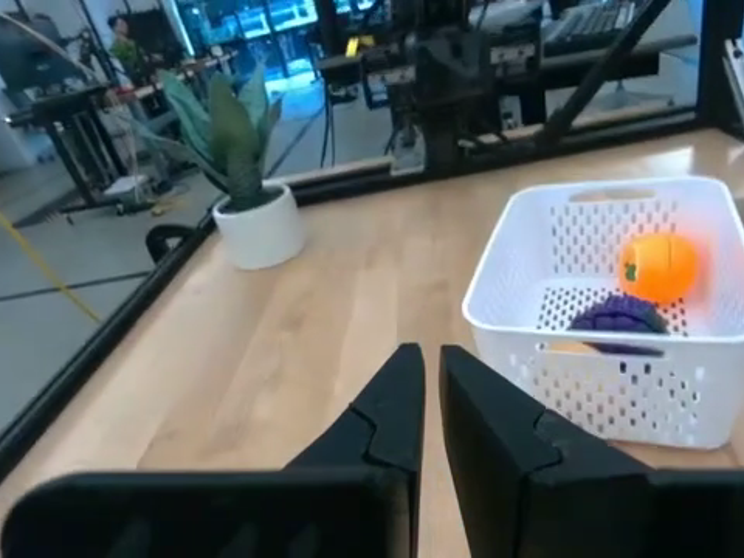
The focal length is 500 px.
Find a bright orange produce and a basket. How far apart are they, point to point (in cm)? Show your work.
Bright orange produce: pixel (657, 256), depth: about 35.0 cm
Basket: pixel (665, 397), depth: about 24.9 cm
Difference across the image: about 9.1 cm
Depth difference = 35.0 - 24.9 = 10.1 cm
Distance = sqrt(difference across the image^2 + depth difference^2) = sqrt(9.1^2 + 10.1^2) = 13.6 cm
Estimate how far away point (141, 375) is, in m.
0.46
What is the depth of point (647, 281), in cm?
35.5
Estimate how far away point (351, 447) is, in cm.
6.3
